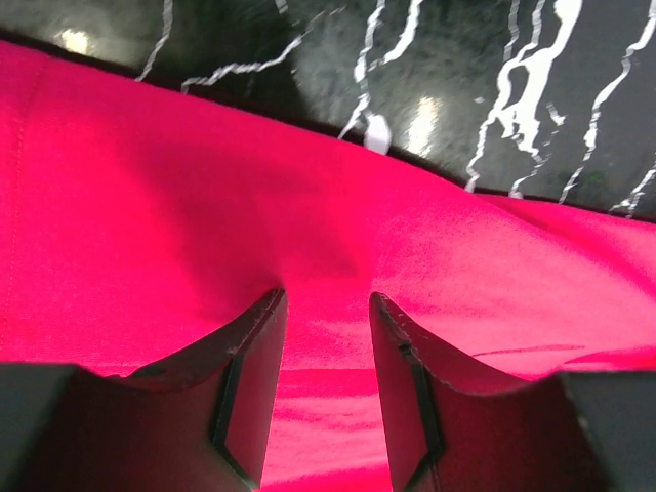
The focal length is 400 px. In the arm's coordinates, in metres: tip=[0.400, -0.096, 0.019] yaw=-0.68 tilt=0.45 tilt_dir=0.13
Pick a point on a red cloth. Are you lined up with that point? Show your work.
Red cloth: at (156, 205)
Going straight down, the gripper lands at: (320, 294)
Error right in the picture ≈ -0.051 m
Error up in the picture ≈ 0.044 m
Picture right, in the arm's axes = (cos(yaw), sin(yaw)) = (cos(-0.68), sin(-0.68)) = (0.778, -0.629)
Picture up, in the arm's axes = (-sin(yaw), cos(yaw)) = (0.629, 0.778)
Move = error right × picture right + error up × picture up = -0.051 × (0.778, -0.629) + 0.044 × (0.629, 0.778) = (-0.012, 0.066) m
Goal = tip + move = (0.400, -0.096) + (-0.012, 0.066) = (0.388, -0.030) m
Distance to move = √((-0.012)² + 0.066²) = 0.067 m
Lined up (within 0.02 m)? 0.067 ≥ 0.02, so no
